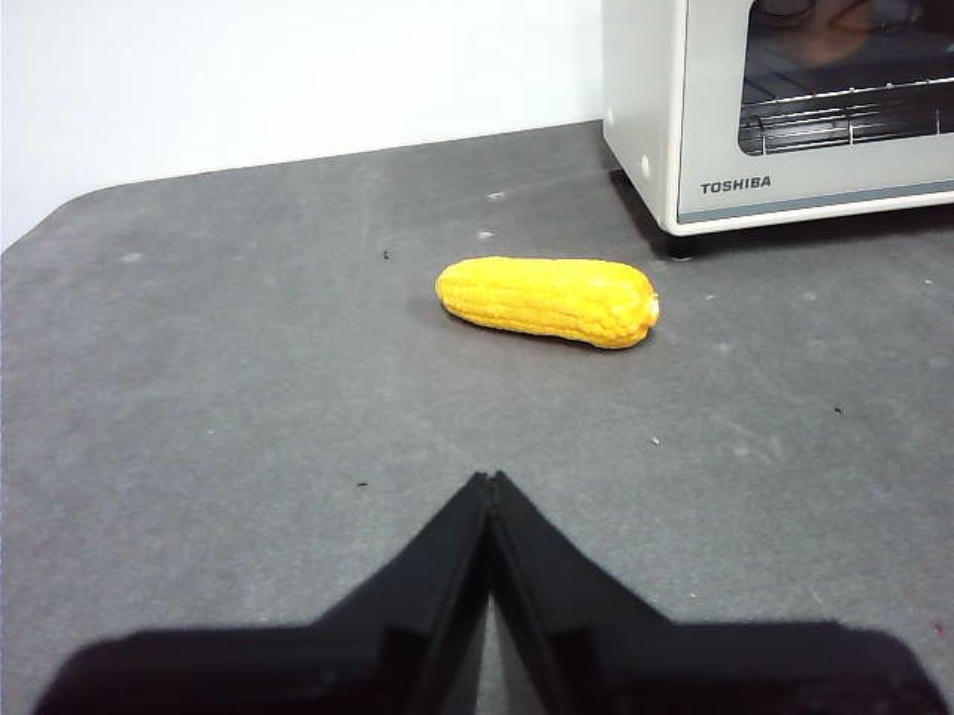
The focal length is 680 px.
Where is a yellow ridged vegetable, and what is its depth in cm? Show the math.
Location: (601, 304)
Endpoints: (542, 333), (552, 259)
Span in the image = √((552 − 542)² + (333 − 259)²) = 75 px
True span ≈ 4.2 cm
Distance from the camera = focal length × true span / span in the image = 680 × 4.2 / 75 = 38.1 cm
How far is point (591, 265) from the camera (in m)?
0.36
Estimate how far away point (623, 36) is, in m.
0.47
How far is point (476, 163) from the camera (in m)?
0.66
